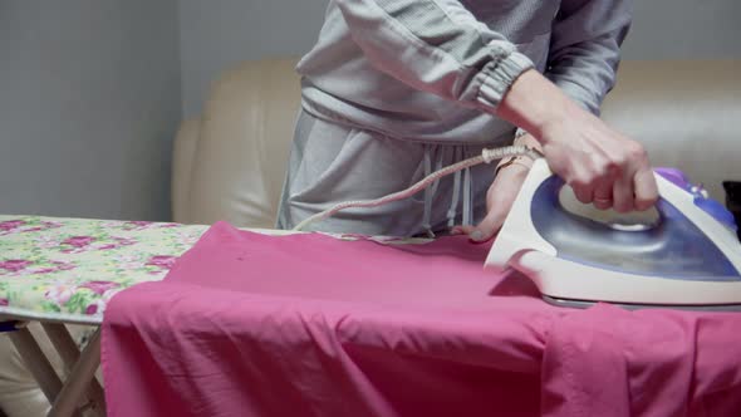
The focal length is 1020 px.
How distant is the spot at pixel [448, 140] from the coiled cord at [423, 182]? No need to be exact.
roughly 130 mm

Say the depth of the coiled cord. No need to be exact.
roughly 1227 mm

From this vantage point, how far off is the ironing board leg at [37, 362]? No need to be exact.
roughly 1301 mm

